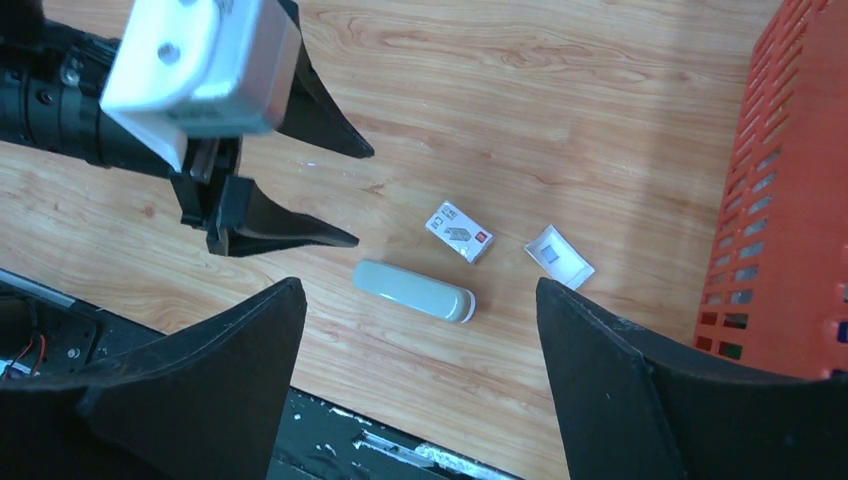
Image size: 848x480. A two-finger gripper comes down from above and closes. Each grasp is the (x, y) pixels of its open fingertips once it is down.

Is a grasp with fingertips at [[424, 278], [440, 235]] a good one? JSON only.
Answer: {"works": false, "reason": "finger_hits_object"}

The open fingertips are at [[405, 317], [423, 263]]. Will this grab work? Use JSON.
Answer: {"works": true}

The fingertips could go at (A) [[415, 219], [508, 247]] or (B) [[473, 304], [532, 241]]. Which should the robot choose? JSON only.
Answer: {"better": "A", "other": "misses"}

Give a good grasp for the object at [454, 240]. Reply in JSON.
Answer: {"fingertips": [[442, 256], [478, 211]]}

